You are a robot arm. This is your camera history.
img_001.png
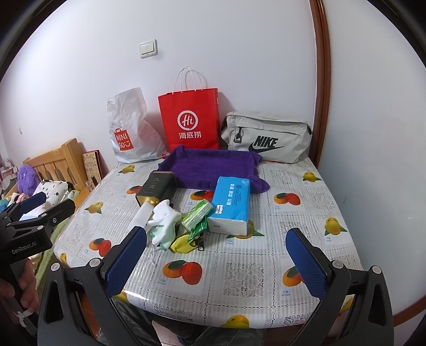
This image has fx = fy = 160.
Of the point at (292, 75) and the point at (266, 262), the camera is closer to the point at (266, 262).
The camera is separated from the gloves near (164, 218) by 33.7 centimeters.
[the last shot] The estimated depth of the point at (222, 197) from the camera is 39.3 centimeters.
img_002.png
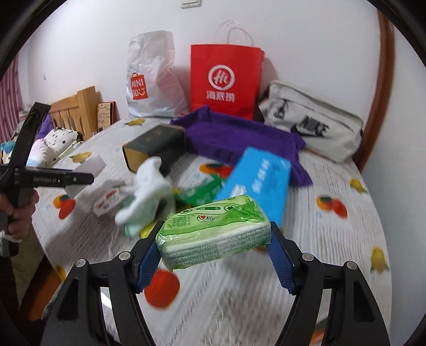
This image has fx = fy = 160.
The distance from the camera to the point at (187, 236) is 9.6 centimeters.
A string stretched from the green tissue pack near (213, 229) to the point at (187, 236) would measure 1.7 centimeters.
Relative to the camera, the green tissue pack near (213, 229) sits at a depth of 9.9 centimeters.
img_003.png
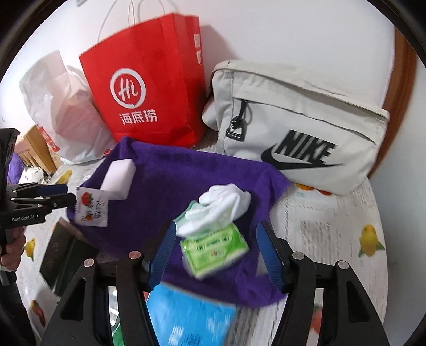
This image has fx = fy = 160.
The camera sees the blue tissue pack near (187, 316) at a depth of 11.2 centimeters.
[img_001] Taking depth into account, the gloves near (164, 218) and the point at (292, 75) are 76.4 centimeters apart.
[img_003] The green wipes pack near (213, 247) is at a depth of 18.1 centimeters.
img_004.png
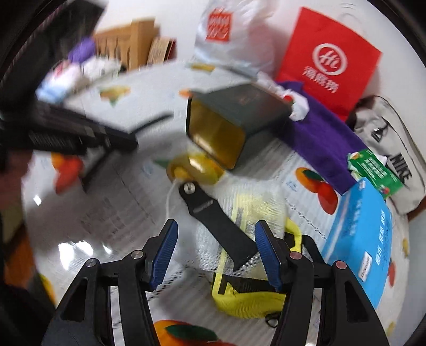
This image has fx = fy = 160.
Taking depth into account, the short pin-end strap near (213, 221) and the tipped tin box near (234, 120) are 9.0 centimeters apart.
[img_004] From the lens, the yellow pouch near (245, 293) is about 9.7 centimeters away.
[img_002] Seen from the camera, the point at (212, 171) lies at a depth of 33.3 centimeters.
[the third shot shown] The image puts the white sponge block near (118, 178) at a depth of 26.1 centimeters.
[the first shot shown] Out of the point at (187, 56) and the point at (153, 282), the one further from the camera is the point at (187, 56).
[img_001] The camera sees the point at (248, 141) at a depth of 61.3 centimeters.
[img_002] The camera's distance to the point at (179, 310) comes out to 13.7 centimeters.
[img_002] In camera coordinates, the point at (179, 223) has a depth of 10.5 centimeters.
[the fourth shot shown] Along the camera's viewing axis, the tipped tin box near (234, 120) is 14.0 centimeters out.
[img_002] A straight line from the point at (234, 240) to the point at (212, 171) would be 24.4 centimeters long.
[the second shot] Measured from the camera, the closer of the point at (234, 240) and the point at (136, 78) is the point at (234, 240).
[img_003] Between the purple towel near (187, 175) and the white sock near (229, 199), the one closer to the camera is the white sock.
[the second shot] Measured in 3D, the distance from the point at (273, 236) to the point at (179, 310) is 14.0 centimeters.
